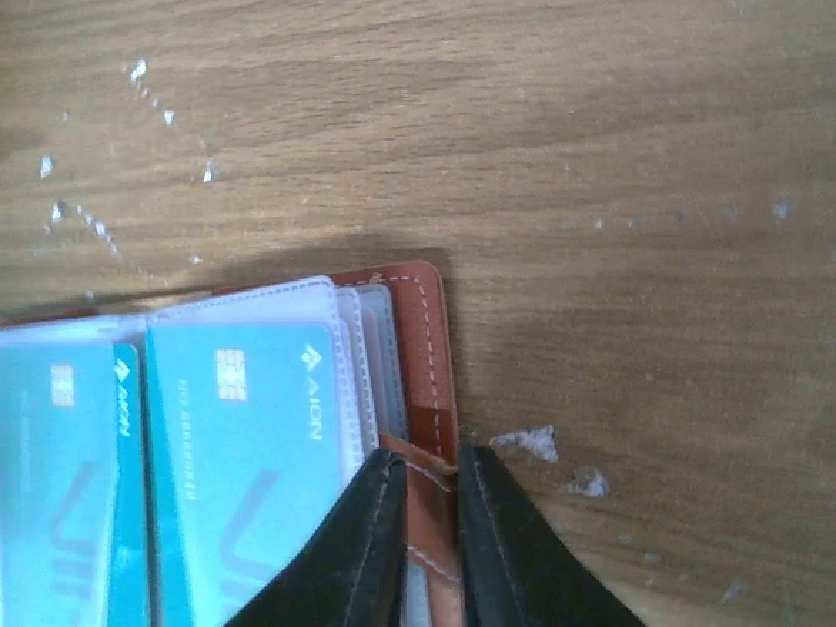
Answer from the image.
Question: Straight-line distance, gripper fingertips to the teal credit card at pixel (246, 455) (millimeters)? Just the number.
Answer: 42

